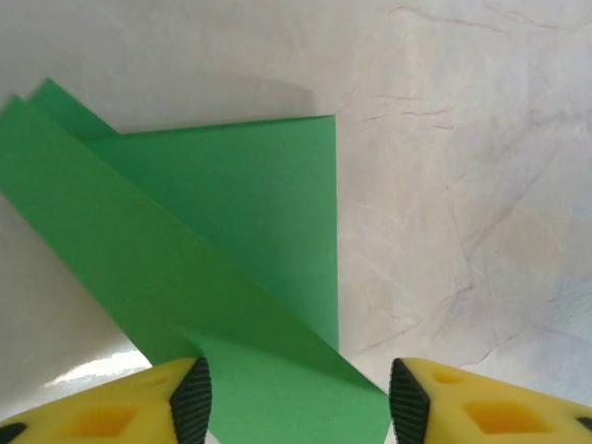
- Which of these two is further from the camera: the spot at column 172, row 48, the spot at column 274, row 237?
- Comparing the spot at column 274, row 237 and the spot at column 172, row 48, the more distant object is the spot at column 274, row 237.
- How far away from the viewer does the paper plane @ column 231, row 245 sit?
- The distance between the lens and the paper plane @ column 231, row 245 is 4.1 inches.
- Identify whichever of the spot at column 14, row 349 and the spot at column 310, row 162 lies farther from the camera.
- Of the spot at column 14, row 349 and the spot at column 310, row 162, the more distant from the viewpoint is the spot at column 310, row 162.
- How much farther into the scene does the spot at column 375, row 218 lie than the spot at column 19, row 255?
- The spot at column 375, row 218 sits deeper in the scene than the spot at column 19, row 255, by 2.3 inches.
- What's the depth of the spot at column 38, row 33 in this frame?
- The spot at column 38, row 33 is at a depth of 3.0 inches.
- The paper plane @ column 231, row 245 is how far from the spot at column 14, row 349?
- Between the spot at column 14, row 349 and the paper plane @ column 231, row 245, the distance is 2.1 inches.
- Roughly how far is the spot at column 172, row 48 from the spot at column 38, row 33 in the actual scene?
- The straight-line distance between the spot at column 172, row 48 and the spot at column 38, row 33 is 1.0 inches.
